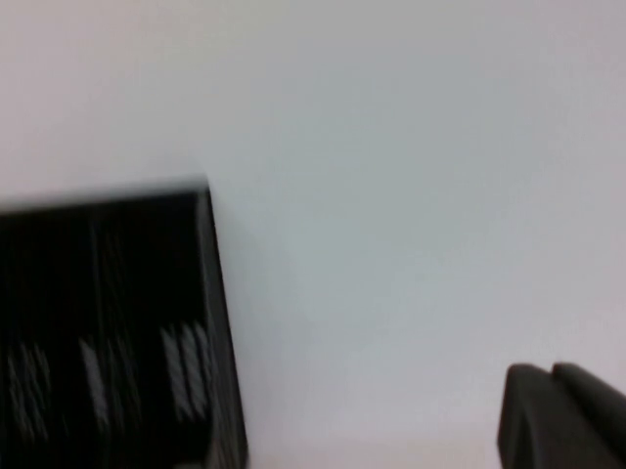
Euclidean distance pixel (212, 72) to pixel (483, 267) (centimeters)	32.2
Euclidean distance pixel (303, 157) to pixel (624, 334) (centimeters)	37.2
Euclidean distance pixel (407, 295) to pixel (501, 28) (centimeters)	26.6
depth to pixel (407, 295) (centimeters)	59.8
